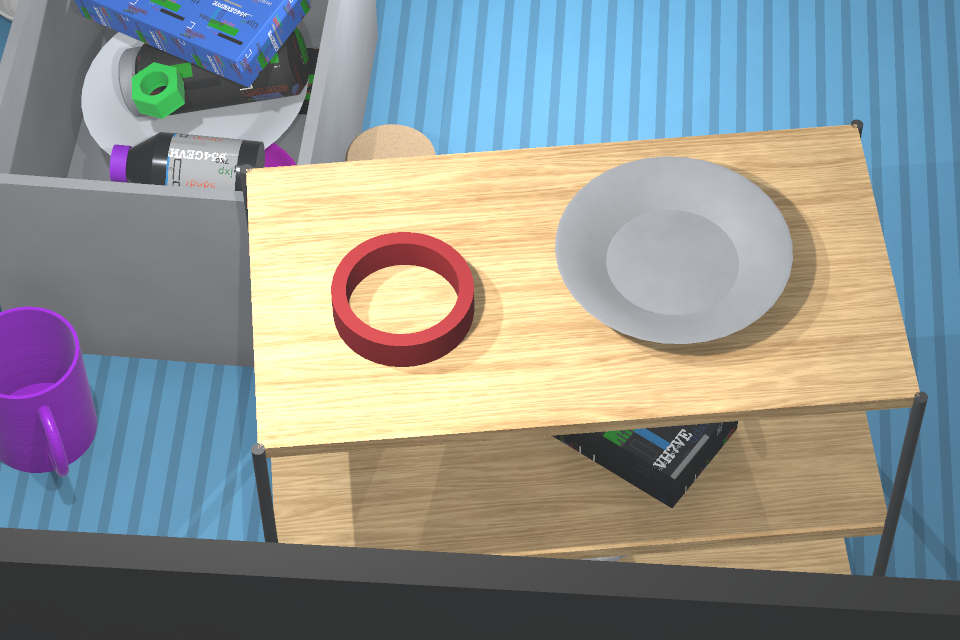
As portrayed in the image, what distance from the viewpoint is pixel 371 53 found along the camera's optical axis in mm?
2247

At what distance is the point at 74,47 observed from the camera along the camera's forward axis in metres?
2.174

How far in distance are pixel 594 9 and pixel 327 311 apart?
28.05 inches

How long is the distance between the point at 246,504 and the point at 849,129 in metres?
0.573

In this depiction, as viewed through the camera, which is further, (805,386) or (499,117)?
(499,117)

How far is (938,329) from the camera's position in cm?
208.3

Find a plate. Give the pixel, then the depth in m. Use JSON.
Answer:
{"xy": [673, 250], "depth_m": 1.706}

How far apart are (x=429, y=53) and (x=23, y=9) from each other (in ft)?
1.368

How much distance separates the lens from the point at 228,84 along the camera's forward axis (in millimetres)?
2053

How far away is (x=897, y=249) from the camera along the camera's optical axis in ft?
6.998

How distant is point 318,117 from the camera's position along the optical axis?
1.937 metres

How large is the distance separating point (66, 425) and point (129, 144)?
263 mm

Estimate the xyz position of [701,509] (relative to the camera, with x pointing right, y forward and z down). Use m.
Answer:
(0.158, 1.777, 0.135)

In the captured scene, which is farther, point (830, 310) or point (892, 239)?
point (892, 239)

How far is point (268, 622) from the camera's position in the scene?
1295mm

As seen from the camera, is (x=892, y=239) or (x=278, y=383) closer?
(x=278, y=383)

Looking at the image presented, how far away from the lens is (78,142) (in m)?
2.208

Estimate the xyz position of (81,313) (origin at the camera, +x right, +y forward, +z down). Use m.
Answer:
(-0.325, 2.029, -0.005)
